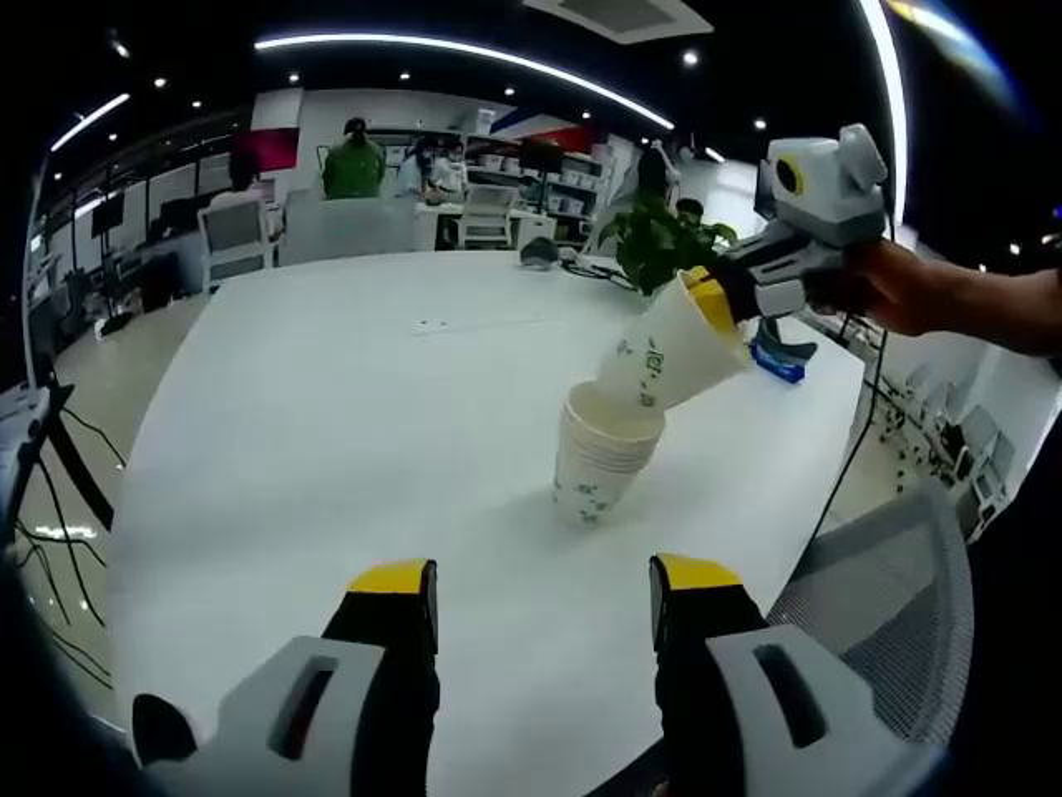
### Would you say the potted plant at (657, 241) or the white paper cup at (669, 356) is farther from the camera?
potted plant

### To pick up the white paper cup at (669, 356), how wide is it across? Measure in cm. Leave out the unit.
6.1

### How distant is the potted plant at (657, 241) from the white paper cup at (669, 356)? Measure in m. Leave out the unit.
0.644

